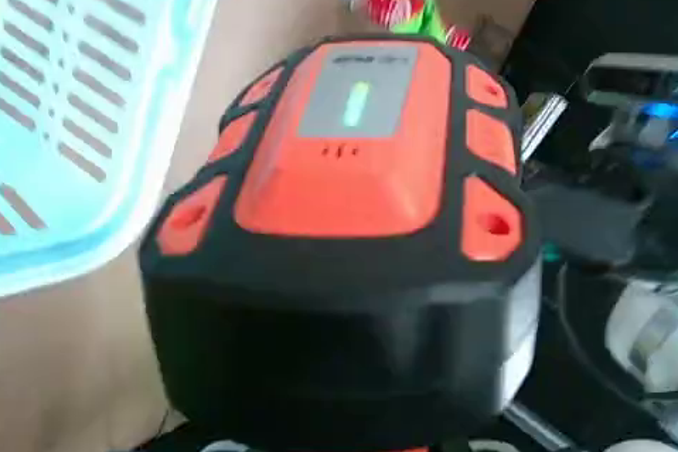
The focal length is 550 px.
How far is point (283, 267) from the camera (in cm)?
7.3
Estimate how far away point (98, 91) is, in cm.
36.9
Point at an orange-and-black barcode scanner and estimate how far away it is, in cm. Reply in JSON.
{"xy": [341, 269], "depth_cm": 7.2}
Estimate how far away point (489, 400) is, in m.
0.079
